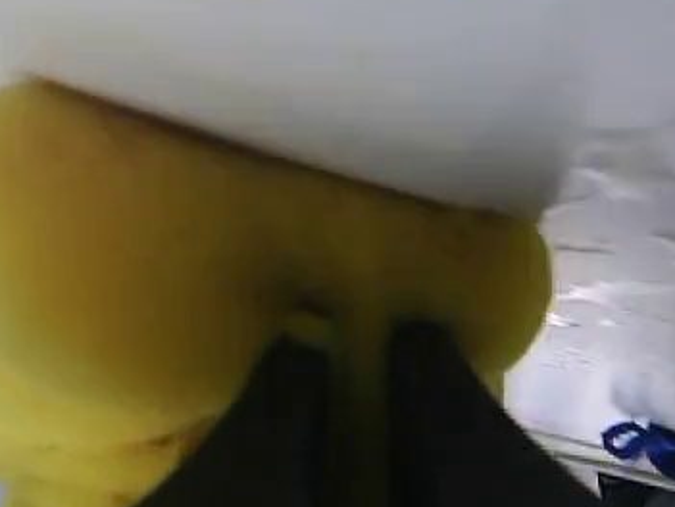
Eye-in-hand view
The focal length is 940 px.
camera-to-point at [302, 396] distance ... 3.7 inches
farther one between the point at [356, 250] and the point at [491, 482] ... The point at [356, 250]
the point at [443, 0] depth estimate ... 2.7 inches
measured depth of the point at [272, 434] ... 3.4 inches
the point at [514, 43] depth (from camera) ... 2.9 inches
